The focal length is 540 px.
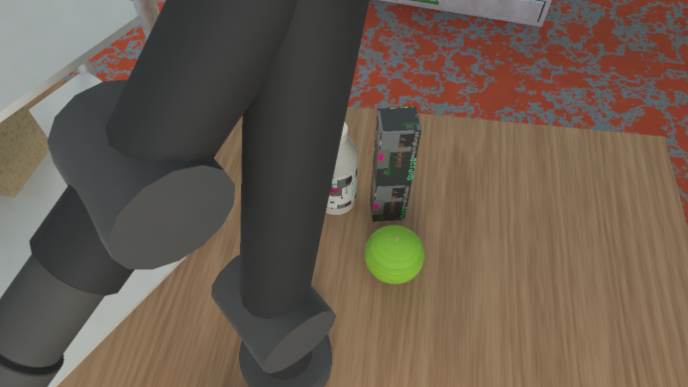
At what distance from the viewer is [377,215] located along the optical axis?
72.7cm

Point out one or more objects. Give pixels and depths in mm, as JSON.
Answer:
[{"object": "box", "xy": [7, 153], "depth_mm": 520}]

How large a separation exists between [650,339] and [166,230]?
0.595 metres

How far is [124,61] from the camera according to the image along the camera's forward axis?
1.833m

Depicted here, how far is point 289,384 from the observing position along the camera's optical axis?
22.90 inches

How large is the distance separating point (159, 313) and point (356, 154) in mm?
317

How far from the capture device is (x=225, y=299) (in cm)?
47.3

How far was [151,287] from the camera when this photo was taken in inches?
26.51

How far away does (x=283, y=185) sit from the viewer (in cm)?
32.3

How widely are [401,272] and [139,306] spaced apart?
331 mm

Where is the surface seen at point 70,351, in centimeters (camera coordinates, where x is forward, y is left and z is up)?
(62.5, 32.7, -19.0)

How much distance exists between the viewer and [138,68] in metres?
0.264

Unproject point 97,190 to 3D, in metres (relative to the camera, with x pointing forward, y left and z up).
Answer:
(0.280, 0.132, 0.002)

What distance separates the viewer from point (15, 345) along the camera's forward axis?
0.987 feet

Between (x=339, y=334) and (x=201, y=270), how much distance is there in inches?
7.82
